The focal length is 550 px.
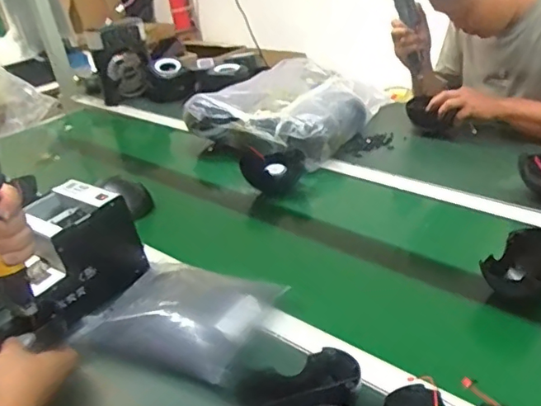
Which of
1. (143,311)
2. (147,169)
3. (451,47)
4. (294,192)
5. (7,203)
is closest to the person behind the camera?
(7,203)

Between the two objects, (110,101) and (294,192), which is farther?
(110,101)

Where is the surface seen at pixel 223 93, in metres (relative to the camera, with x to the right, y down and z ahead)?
(-0.111, -0.273, 1.433)

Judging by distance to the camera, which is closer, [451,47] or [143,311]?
[143,311]

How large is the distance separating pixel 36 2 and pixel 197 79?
48.4cm

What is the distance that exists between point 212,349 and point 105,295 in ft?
0.77

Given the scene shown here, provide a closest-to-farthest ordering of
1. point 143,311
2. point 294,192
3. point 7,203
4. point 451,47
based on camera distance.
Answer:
1. point 7,203
2. point 143,311
3. point 294,192
4. point 451,47

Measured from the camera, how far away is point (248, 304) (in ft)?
2.45

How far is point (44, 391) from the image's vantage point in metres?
0.68

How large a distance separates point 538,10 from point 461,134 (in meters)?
0.30

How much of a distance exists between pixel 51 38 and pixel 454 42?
1446mm

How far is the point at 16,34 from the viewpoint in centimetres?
247.5

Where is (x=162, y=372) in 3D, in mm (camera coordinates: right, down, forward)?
(-144, 231, 743)

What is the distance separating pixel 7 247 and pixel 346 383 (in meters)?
0.42

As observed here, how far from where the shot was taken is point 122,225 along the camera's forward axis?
0.87 metres

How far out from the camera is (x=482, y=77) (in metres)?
1.35

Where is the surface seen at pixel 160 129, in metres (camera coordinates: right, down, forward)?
(-0.365, -0.245, 1.936)

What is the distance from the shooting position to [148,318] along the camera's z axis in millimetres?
751

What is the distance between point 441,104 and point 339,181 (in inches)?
11.32

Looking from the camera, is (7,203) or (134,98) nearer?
(7,203)

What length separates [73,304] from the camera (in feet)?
2.75

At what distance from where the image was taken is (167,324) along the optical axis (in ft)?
2.42

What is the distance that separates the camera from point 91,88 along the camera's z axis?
6.795 feet
